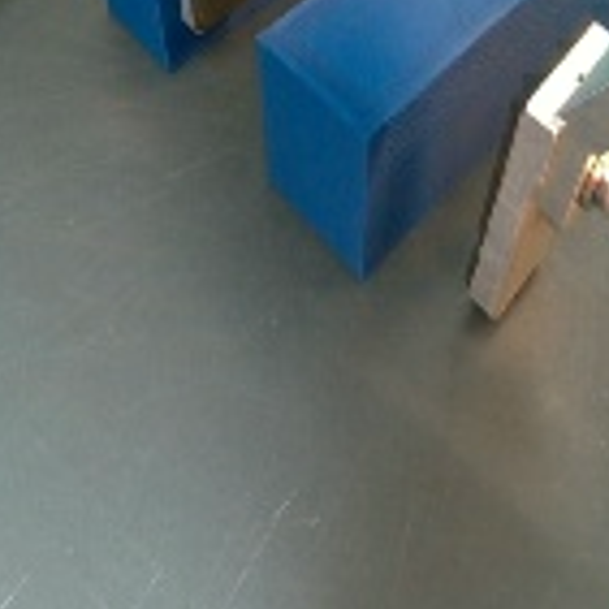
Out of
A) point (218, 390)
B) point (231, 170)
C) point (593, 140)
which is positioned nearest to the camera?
point (593, 140)

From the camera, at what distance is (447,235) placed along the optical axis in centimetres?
14.5

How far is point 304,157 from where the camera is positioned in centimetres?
14.8

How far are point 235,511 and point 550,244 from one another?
0.248 ft

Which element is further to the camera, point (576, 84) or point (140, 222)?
point (140, 222)

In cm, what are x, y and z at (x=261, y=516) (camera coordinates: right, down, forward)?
(-0.7, 2.7, 11.7)

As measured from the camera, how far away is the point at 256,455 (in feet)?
0.401

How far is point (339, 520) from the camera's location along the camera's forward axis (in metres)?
0.116

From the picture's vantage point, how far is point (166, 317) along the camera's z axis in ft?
0.448

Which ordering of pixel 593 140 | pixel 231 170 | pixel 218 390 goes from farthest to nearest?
pixel 231 170 > pixel 218 390 > pixel 593 140

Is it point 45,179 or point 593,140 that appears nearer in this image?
point 593,140

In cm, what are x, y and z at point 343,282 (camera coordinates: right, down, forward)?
(0.8, -0.3, 13.9)

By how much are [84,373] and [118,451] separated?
15 millimetres

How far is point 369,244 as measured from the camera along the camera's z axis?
0.456 feet

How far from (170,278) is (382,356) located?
0.149 ft

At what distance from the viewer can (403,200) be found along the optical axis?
0.144 m

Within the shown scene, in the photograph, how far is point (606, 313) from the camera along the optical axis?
133 millimetres

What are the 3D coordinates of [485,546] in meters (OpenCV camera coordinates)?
(0.030, 0.030, 0.113)

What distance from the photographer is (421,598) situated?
110mm

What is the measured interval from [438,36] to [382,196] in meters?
0.028

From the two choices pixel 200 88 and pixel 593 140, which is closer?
pixel 593 140

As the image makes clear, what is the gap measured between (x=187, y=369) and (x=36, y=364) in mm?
30
